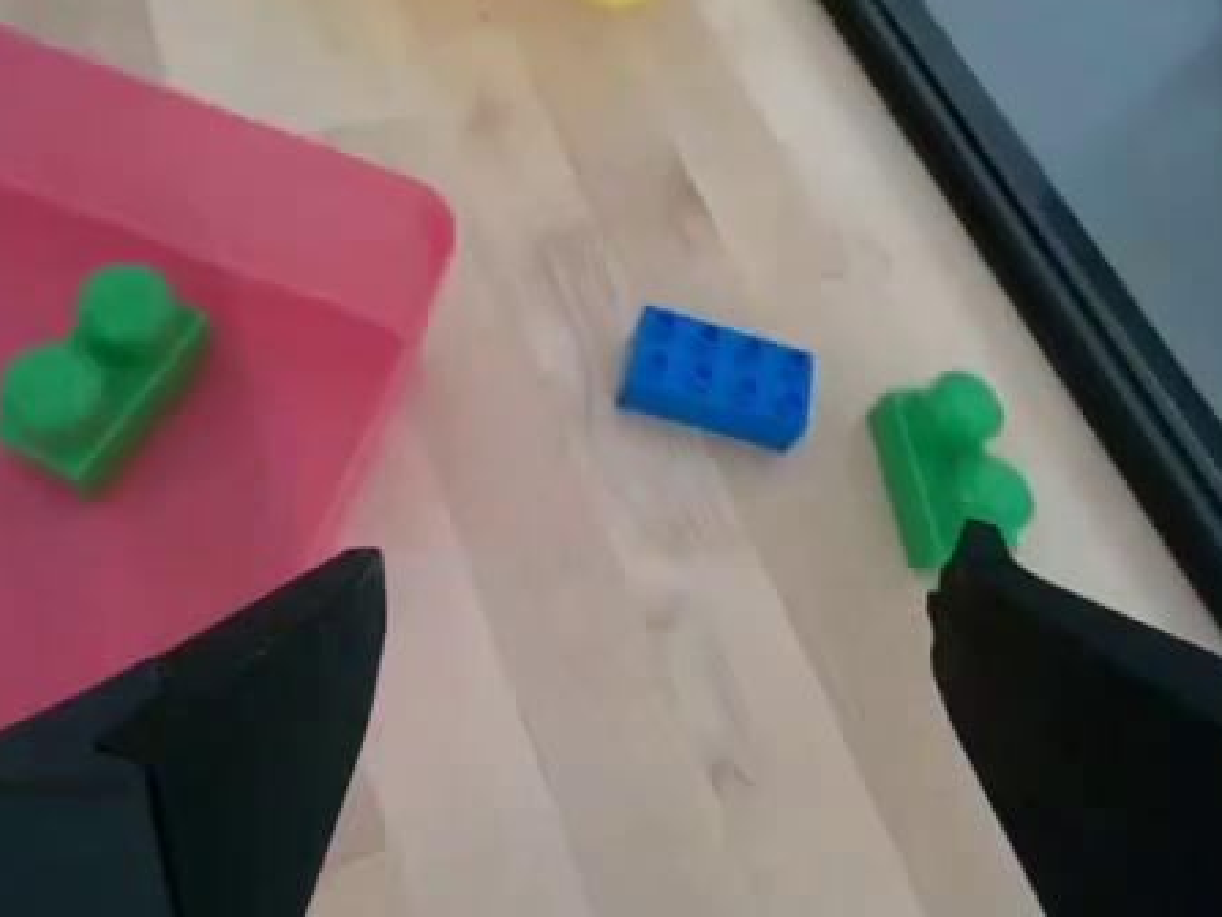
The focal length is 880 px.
Cropping steadily from the right border, which object starts losing pixels first: the green block at <88, 388> or the blue block at <718, 380>? Answer: the blue block
Which direction, right or left as seen in the image, should the blue block at <718, 380> be nudged to get it farther from the green block at <88, 388>? Answer: right
